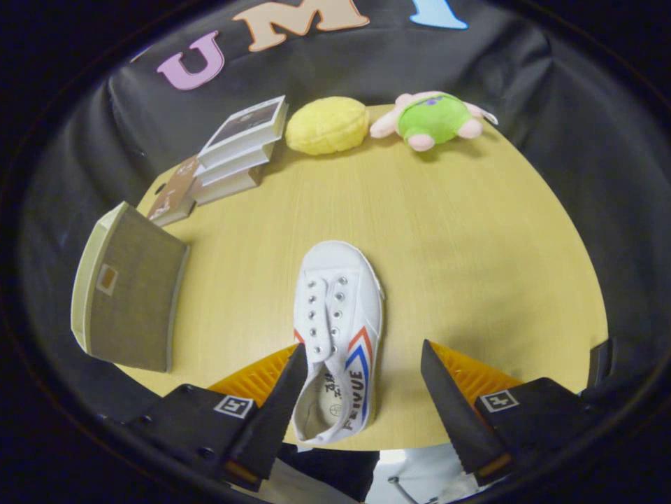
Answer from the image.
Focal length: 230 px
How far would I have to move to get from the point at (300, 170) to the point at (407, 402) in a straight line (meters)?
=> 0.458
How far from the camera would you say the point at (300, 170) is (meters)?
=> 0.420
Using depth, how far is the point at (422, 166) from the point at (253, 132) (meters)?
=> 0.310
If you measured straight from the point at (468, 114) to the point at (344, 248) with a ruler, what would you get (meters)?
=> 0.334
